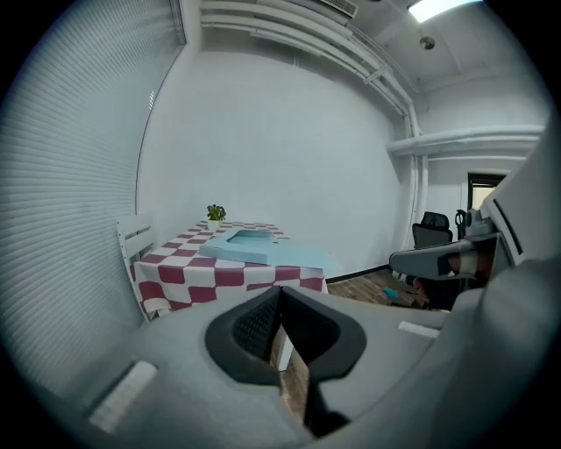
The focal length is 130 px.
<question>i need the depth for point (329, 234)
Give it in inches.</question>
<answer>~56.2 inches.</answer>
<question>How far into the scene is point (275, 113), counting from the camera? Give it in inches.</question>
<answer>~40.5 inches.</answer>
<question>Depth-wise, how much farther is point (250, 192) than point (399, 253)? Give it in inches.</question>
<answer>~38.4 inches.</answer>
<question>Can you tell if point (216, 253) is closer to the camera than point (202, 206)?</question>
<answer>Yes.</answer>
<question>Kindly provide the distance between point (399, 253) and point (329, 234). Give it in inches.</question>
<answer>~53.6 inches.</answer>
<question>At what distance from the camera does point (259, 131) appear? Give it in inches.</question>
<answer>~40.4 inches.</answer>
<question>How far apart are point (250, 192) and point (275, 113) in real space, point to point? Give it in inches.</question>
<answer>~31.6 inches.</answer>
